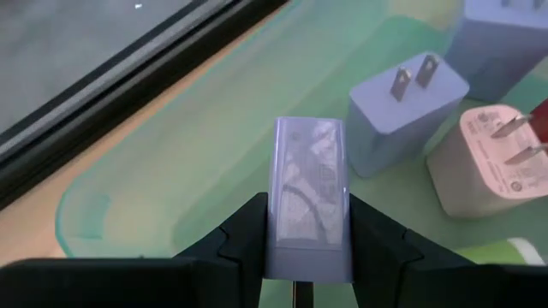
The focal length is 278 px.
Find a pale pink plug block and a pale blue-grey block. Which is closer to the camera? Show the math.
Pale pink plug block: pixel (479, 167), depth ≈ 11.5 cm
Pale blue-grey block: pixel (310, 181), depth ≈ 9.2 cm
Depths: 9.2 < 11.5
Closer to the camera: pale blue-grey block
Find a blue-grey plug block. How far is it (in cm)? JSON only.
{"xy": [402, 116], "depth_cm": 11.3}
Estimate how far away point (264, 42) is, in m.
0.208
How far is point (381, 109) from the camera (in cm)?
11.7
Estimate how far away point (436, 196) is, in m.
0.151
